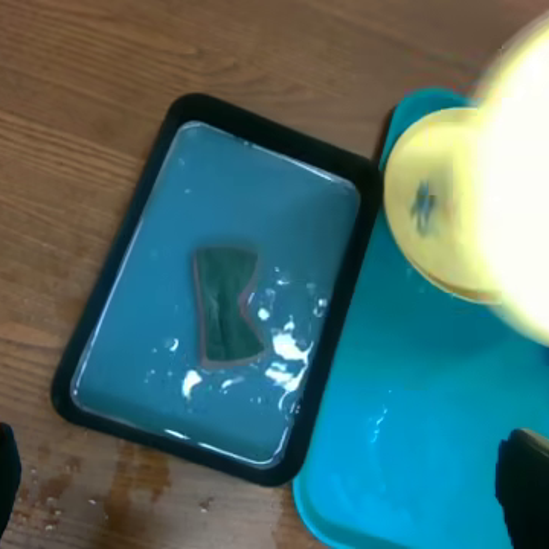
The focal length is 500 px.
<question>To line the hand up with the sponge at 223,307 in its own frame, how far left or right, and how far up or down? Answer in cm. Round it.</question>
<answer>You'd move 3 centimetres to the left and 12 centimetres down.</answer>
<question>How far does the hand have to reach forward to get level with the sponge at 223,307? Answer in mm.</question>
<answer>275 millimetres.</answer>
